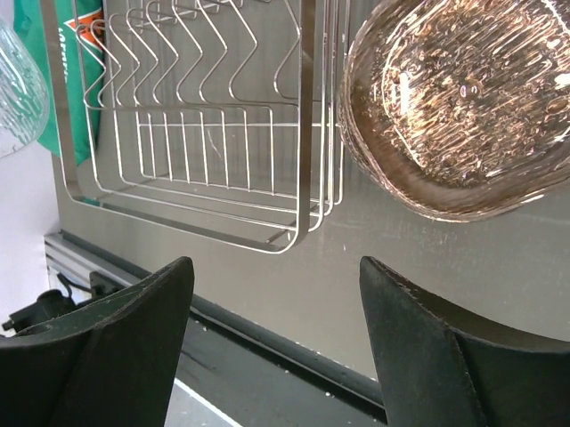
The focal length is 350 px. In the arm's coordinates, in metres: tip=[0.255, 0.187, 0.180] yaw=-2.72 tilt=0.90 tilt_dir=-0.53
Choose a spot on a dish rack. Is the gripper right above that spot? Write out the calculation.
Dish rack: pixel (215, 91)
Going straight down, the gripper lands at: (400, 212)
Error right in the image ≈ -0.204 m
Error up in the image ≈ 0.113 m
Image right, in the arm's axes = (cos(yaw), sin(yaw)) = (cos(-2.72), sin(-2.72)) = (-0.912, -0.409)
Image up, in the arm's axes = (-sin(yaw), cos(yaw)) = (0.409, -0.912)
Move = error right × image right + error up × image up = -0.204 × (-0.912, -0.409) + 0.113 × (0.409, -0.912) = (0.232, -0.020) m
Goal = tip + move = (0.255, 0.187) + (0.232, -0.020) = (0.487, 0.167) m
Length of the move = √(0.232² + (-0.020)²) = 0.233 m
Lined up (within 0.02 m)? 0.233 ≥ 0.02, so no
